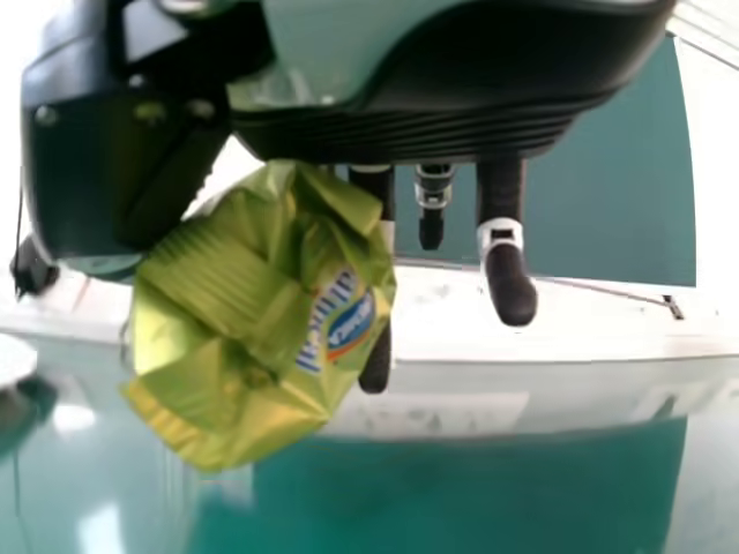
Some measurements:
Between pixel [416, 291] and pixel [520, 395], how far is it? Measure in cm. Just the number.
19.6
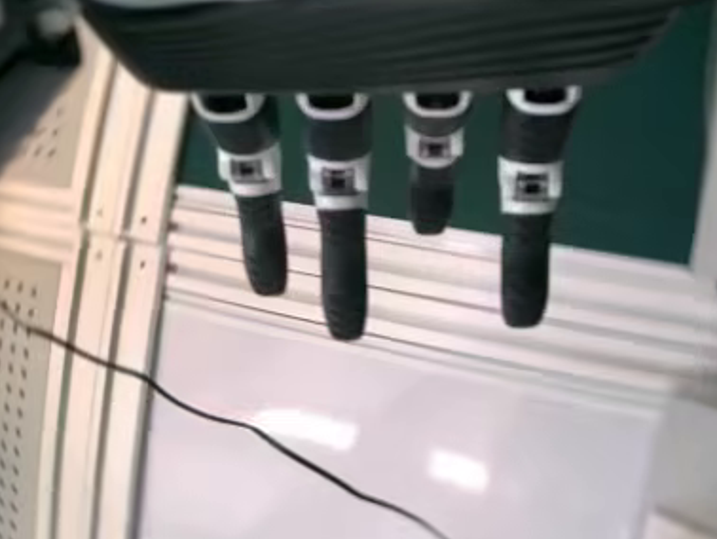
Between pixel [40, 496] and pixel [414, 517], how far is it? Measure in cm. Just the number.
44.8
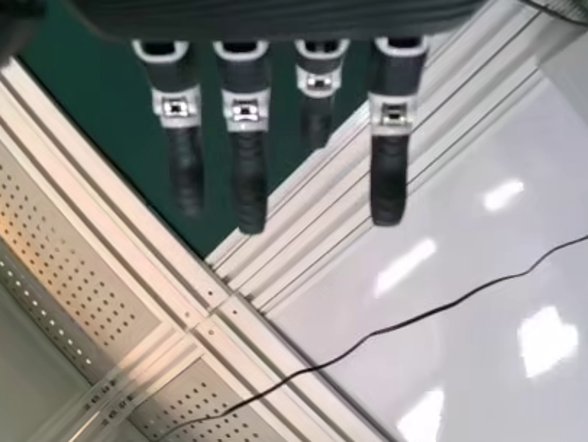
Between pixel [422, 219] and pixel [122, 352], how far is it? Measure in cm. Just the number.
55.5
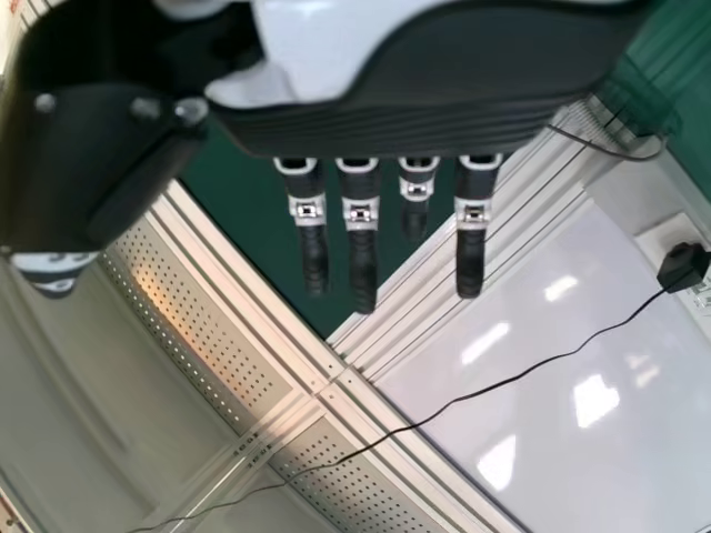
Between pixel [42, 429] and pixel [523, 258], how far is it? Measure in cm. Just the number.
90.8
